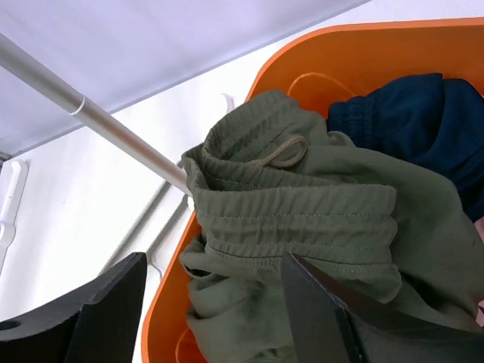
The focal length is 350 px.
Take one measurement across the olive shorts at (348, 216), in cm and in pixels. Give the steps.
Physical span: about 20.6 cm
Opposite edges: (180, 258), (455, 191)
Apparent span = sqrt((455 - 180)^2 + (258 - 191)^2) = 283 px
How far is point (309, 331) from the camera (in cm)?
11.0
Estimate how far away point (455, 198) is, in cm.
23.3
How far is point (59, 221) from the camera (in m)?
0.697
